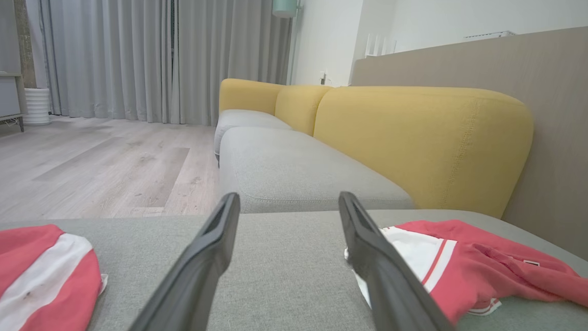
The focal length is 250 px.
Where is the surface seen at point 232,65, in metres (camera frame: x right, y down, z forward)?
(-0.834, -1.350, 3.424)

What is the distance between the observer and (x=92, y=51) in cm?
290.4

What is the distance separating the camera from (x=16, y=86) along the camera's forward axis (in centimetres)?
195.7

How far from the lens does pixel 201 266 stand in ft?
0.223

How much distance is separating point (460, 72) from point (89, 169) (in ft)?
6.706

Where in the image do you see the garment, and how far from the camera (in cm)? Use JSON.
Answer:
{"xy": [471, 271], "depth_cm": 25.5}

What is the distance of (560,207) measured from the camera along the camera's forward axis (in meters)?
0.715

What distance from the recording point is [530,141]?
0.759 m

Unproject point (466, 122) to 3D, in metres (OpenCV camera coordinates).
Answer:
(0.490, -0.122, 0.716)

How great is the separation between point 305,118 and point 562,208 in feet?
4.662

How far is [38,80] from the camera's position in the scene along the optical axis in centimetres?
266.1

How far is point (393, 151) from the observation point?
95.4 cm

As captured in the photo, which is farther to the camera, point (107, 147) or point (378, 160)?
point (107, 147)

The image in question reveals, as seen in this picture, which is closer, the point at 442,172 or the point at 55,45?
the point at 442,172

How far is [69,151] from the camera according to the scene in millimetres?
1739

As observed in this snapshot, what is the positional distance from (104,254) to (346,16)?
226.6cm

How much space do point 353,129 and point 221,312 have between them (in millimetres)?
1127

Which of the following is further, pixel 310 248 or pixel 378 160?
pixel 378 160
